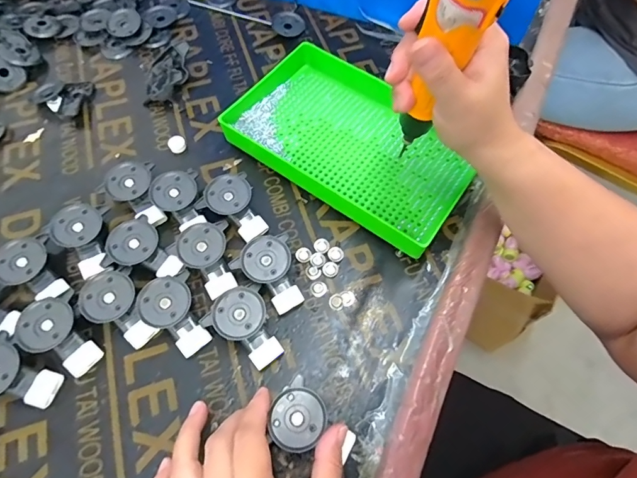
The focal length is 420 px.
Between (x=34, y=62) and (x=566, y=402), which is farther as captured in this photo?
(x=566, y=402)

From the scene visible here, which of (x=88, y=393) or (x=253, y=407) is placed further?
(x=88, y=393)

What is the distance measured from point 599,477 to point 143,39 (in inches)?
25.84

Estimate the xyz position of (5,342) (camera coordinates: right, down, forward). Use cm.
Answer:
(-24.4, 8.0, 33.5)

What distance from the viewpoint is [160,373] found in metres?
0.35

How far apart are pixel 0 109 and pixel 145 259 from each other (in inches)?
11.21

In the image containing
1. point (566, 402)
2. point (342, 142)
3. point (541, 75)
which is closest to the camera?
point (342, 142)

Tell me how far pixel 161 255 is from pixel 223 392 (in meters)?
0.13

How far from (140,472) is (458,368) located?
2.828 feet

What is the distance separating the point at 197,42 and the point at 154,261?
1.015 feet

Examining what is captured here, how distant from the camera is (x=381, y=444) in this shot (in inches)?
12.88

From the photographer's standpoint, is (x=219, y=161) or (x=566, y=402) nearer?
(x=219, y=161)

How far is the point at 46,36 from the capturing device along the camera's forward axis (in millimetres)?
528

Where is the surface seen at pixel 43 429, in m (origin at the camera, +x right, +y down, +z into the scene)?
(-0.214, 0.148, 0.335)

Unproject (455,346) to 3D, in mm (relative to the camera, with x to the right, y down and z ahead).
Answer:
(117, 91, 356)

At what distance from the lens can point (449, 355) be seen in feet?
1.16

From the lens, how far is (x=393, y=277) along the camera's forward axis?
389mm

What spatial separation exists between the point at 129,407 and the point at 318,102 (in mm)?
350

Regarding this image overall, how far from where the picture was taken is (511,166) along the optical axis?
0.32 metres

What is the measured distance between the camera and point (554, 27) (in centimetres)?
52.0

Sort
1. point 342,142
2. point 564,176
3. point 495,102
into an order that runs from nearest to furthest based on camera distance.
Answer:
point 495,102 < point 564,176 < point 342,142

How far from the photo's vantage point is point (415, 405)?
0.33m

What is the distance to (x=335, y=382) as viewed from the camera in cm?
34.8
